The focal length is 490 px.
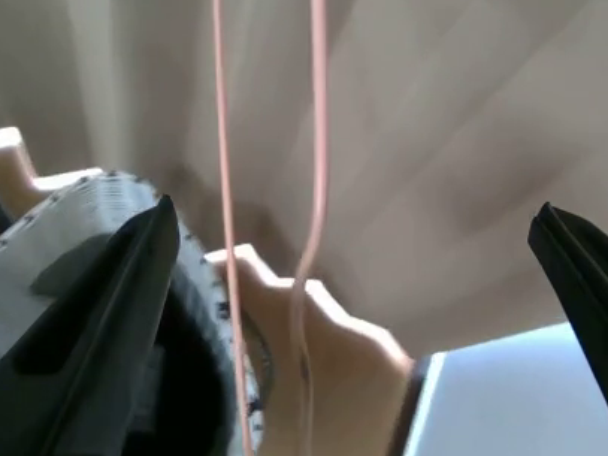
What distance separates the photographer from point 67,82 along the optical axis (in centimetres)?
74.9

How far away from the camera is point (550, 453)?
665mm

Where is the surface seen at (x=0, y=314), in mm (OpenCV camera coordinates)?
(-319, 91, 519)

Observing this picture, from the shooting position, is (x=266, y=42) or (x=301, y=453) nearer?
(x=266, y=42)

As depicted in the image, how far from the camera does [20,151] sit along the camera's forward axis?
102.1 centimetres

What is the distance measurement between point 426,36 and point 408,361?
84.0 centimetres

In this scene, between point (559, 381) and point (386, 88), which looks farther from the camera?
point (559, 381)

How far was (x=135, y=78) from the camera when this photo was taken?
67.6 cm

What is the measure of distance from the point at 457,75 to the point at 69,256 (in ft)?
1.875

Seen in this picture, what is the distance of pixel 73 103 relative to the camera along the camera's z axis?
800mm

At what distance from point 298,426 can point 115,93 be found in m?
0.737

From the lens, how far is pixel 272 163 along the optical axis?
763 millimetres

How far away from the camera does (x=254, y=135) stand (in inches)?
27.67

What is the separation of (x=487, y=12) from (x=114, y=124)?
0.616 meters

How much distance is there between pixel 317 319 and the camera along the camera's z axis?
1101 millimetres

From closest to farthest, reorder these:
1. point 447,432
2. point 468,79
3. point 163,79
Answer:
point 468,79 → point 163,79 → point 447,432

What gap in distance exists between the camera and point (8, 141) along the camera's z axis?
3.303ft

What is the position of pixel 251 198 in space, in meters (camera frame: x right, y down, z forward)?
(-0.092, -0.054, 0.879)

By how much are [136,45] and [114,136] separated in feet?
0.915

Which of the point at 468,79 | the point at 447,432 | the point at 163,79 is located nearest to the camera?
the point at 468,79

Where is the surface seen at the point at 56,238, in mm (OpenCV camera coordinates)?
(-327, 14, 653)

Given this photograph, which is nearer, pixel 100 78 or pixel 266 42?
pixel 266 42

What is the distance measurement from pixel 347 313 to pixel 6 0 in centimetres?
83.7
